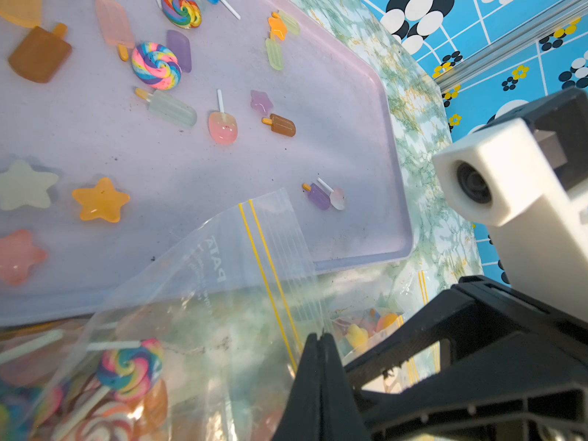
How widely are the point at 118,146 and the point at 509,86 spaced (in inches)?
31.94

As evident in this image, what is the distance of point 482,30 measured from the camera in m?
0.531

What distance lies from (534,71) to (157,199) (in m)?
0.816

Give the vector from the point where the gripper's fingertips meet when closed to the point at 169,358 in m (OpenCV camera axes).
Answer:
(-0.076, 0.024, 0.048)

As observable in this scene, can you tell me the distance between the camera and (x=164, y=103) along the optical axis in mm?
167

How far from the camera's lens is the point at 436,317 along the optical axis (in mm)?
117

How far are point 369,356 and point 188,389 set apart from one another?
0.105m

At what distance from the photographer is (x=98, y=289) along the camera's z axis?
0.443 feet

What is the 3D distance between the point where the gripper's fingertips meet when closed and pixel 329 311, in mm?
137

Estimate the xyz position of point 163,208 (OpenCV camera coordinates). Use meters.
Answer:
(-0.079, -0.008, 0.160)

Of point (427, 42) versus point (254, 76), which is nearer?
point (254, 76)

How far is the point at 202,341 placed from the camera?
6.34 inches

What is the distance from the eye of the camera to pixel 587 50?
452 millimetres

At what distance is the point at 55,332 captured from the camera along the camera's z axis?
0.113 metres

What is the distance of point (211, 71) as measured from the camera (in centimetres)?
19.6

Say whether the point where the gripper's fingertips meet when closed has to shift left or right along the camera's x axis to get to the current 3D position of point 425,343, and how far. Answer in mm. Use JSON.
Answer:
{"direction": "right", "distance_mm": 53}

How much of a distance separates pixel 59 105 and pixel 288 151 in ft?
0.494

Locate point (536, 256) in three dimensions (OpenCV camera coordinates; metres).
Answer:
(0.098, 0.014, 0.092)

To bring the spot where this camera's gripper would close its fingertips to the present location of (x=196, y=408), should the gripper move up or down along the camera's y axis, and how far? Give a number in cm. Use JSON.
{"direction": "down", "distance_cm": 5.4}

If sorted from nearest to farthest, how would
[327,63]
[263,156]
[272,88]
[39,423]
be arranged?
[39,423] → [263,156] → [272,88] → [327,63]

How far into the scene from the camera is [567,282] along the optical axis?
0.086 meters

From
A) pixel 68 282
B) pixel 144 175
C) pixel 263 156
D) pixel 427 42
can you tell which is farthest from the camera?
pixel 427 42

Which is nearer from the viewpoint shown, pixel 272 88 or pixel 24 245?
pixel 24 245

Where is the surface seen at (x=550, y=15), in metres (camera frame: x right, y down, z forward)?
(0.575, -0.431, 0.479)

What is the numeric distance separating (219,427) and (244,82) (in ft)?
0.769

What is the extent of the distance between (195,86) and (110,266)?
0.126 metres

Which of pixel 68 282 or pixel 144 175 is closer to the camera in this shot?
pixel 68 282
